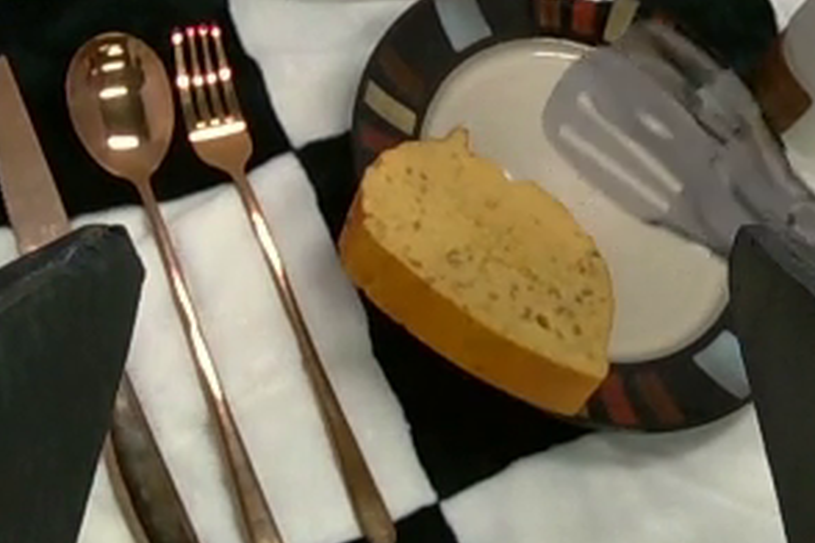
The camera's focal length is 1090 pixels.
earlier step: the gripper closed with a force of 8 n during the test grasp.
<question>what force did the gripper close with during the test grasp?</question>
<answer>it closed with a force of 8 n.</answer>
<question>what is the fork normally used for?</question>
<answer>it's used for picking up and eating food.</answer>
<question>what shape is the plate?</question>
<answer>round</answer>
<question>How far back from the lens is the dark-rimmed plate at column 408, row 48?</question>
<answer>47.0 cm.</answer>
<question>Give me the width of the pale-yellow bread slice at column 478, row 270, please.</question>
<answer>11.2 cm.</answer>
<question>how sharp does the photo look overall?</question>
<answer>a bit soft and blurry</answer>
